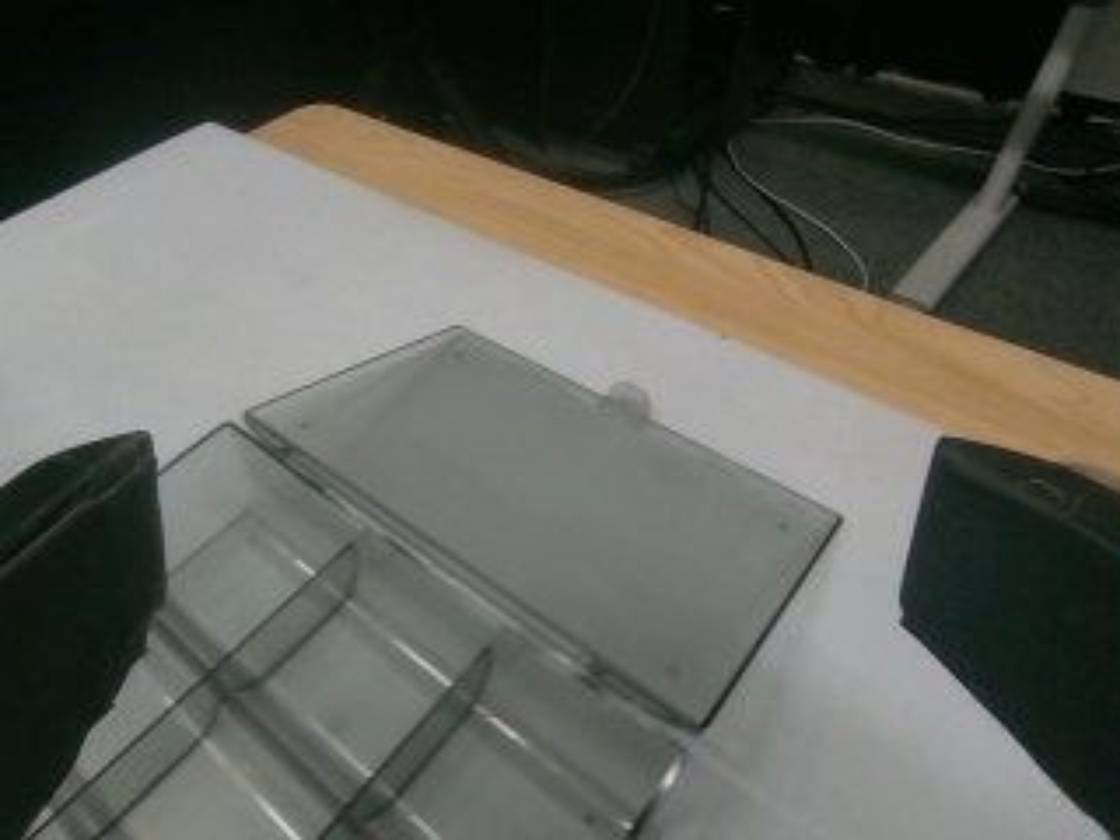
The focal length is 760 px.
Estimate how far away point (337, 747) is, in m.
0.23
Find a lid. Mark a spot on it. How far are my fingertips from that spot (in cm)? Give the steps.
Where the fingertips would meet: at (514, 464), depth ≈ 11.2 cm
Lid: at (642, 547), depth ≈ 27.2 cm
Forward = object depth − fingertip depth = 27.2 − 11.2 = 16.0 cm
Right of the fingertips ≈ 5.8 cm
Down from the fingertips ≈ 3.9 cm
Total distance = √(forward² + right² + down²) = √(16.0² + 5.8² + 3.9²) = 17.5 cm
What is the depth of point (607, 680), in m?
0.20
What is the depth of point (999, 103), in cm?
172.3
